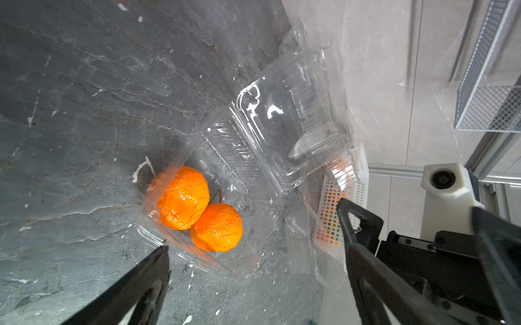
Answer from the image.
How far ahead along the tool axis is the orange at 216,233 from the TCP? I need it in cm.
around 7.1 cm

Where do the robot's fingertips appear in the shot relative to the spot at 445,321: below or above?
above

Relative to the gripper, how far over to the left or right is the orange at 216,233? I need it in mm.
45 mm left

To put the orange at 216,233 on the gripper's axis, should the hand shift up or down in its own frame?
down

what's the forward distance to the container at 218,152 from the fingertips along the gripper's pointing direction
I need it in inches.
around 6.4 in

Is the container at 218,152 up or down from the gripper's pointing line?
down

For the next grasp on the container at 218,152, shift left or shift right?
left

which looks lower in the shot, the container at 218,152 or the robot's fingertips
the robot's fingertips

